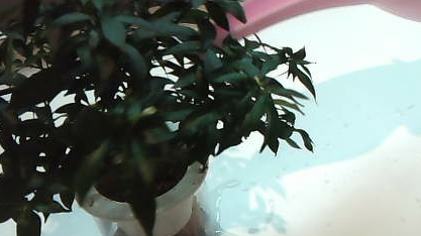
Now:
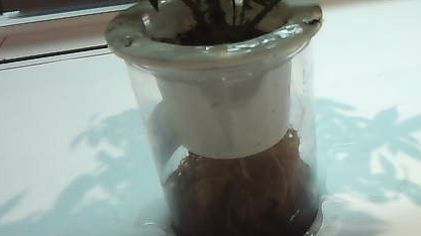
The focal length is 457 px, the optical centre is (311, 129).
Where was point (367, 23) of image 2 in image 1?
hidden
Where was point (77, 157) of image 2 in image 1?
hidden
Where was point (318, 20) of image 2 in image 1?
[205, 168]
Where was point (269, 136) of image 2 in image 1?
[180, 224]
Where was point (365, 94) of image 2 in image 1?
hidden
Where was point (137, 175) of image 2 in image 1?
[83, 229]
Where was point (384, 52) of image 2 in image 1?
hidden
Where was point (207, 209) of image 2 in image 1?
out of view
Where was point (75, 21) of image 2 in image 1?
out of view
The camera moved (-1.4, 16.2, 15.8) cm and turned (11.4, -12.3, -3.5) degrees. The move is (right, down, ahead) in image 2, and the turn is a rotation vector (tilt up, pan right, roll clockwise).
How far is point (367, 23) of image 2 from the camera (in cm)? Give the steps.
Same point in image 1: hidden, so can't triangulate
Depth ≈ 59.9 cm
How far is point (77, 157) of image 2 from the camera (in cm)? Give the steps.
Same point in image 1: hidden, so can't triangulate
Depth ≈ 37.5 cm
